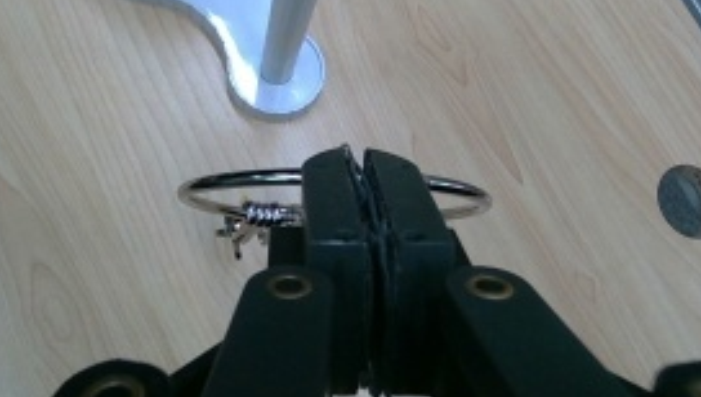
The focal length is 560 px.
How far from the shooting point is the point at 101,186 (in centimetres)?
30.3

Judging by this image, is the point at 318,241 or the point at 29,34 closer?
the point at 318,241

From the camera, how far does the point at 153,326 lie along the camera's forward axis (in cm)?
29.8

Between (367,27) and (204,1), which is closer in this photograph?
(204,1)

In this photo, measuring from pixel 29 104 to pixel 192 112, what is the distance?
0.301 feet

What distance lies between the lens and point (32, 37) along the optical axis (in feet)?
1.01

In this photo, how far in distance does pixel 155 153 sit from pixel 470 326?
278 mm

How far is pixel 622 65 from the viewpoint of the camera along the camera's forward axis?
0.40m

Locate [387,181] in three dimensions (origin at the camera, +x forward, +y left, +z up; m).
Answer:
(0.103, -0.007, 0.003)

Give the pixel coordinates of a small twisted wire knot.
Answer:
[256, 220]

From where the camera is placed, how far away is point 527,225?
1.176ft

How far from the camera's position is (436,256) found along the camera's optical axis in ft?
0.27

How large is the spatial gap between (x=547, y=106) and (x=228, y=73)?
0.21 meters

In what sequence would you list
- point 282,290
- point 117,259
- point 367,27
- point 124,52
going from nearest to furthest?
point 282,290 → point 117,259 → point 124,52 → point 367,27

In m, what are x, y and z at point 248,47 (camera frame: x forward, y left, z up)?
(0.325, 0.061, 0.090)

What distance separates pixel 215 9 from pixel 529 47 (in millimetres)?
210

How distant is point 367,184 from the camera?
4.47 inches

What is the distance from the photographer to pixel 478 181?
0.36 metres
